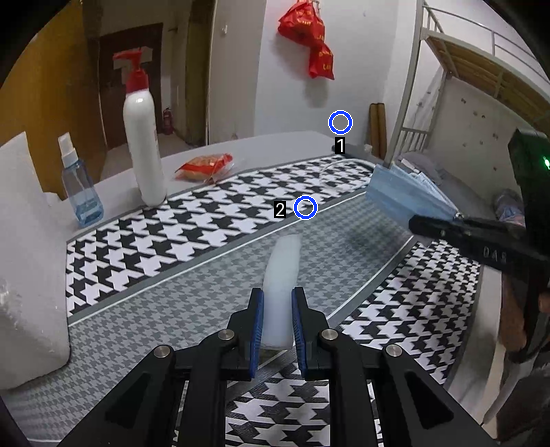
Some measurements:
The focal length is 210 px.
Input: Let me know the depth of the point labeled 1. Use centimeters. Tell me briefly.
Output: The point labeled 1 appears at a camera distance of 162.9 centimeters.
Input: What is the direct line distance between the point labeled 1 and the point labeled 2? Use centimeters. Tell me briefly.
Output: The point labeled 1 and the point labeled 2 are 178.3 centimeters apart.
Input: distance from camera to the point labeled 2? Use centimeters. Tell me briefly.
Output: The point labeled 2 has a depth from the camera of 26.2 centimeters.
